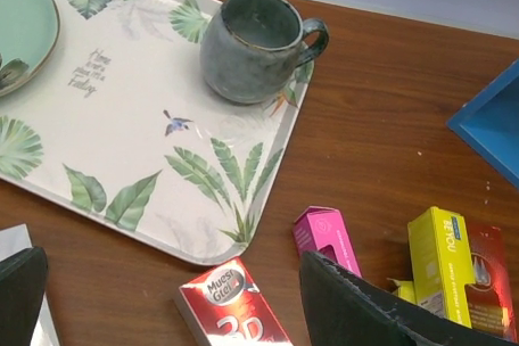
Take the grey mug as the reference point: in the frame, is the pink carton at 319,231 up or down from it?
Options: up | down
down
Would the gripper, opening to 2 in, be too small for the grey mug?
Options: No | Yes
Yes
